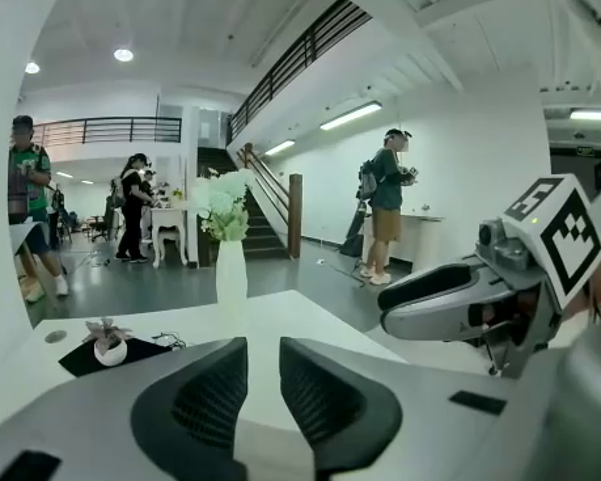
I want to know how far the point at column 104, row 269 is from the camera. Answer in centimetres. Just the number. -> 179.4
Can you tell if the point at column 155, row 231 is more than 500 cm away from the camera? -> No.
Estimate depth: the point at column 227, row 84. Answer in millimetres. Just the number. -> 4859
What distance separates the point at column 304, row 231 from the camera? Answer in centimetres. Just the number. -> 464.6
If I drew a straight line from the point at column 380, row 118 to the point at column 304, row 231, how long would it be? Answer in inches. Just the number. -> 108.7
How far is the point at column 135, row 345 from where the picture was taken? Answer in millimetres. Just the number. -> 289
